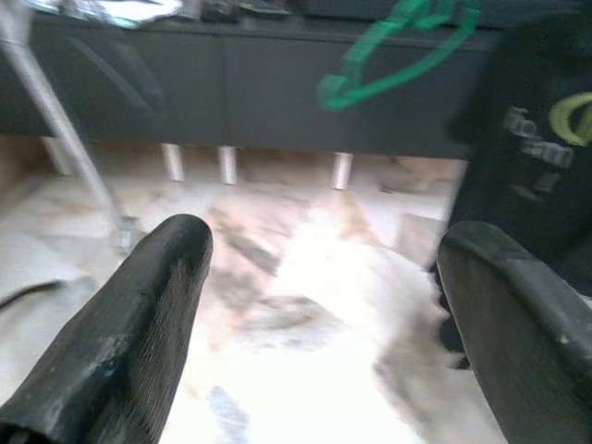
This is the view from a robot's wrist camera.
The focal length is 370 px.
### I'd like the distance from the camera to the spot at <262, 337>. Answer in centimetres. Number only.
88.8

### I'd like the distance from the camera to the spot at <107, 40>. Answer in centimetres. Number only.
90.8

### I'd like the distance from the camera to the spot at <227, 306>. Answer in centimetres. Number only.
94.4

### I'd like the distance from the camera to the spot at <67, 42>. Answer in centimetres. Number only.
91.2

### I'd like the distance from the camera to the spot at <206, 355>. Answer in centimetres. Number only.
84.3

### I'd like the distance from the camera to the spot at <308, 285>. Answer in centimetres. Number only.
100.9

